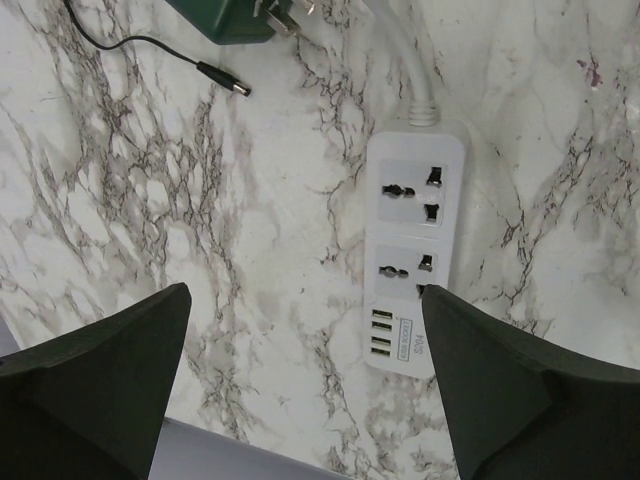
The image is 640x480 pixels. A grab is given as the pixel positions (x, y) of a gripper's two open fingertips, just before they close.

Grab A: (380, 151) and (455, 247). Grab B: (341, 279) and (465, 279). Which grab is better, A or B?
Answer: B

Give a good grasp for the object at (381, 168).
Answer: [[359, 239], [474, 256]]

